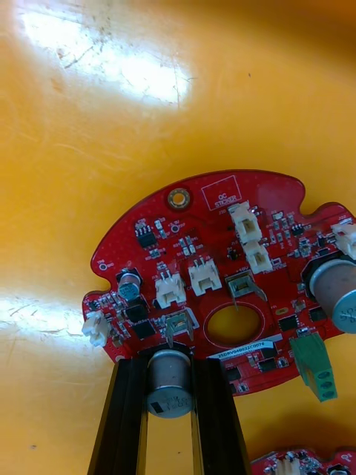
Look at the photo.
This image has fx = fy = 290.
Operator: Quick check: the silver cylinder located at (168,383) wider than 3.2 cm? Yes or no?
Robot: No.
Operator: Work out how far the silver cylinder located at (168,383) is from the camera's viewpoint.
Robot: Relative to the camera, the silver cylinder located at (168,383) sits at a depth of 9 cm.
